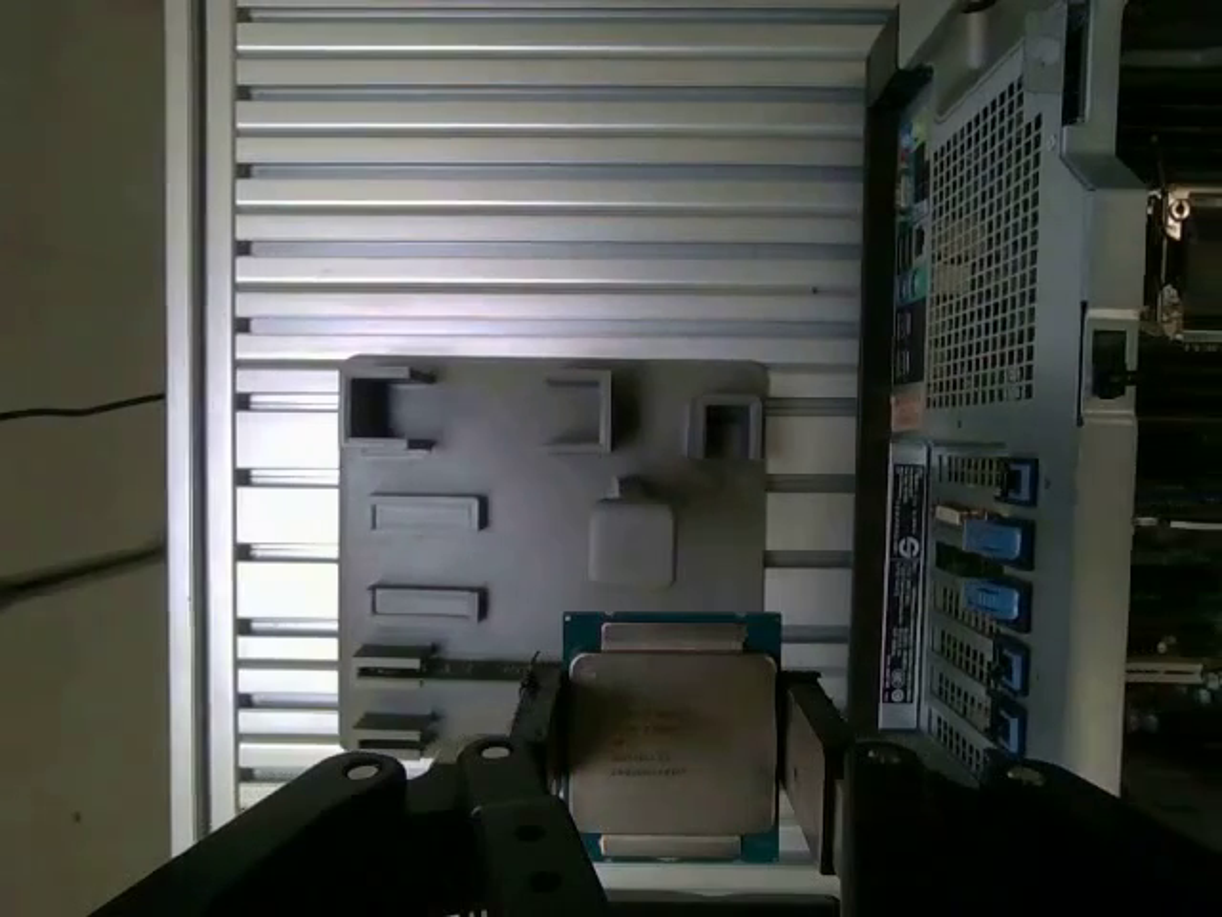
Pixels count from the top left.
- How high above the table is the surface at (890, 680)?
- 0.020 m
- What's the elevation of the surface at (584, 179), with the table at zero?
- 0.000 m
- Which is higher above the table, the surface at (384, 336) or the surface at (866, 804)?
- The surface at (866, 804)
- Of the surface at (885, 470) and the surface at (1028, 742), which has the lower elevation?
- The surface at (885, 470)
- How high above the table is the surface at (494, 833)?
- 0.302 m
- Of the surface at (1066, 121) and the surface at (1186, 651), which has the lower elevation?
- The surface at (1186, 651)
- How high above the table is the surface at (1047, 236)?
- 0.151 m
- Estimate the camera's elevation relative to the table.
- 0.389 m
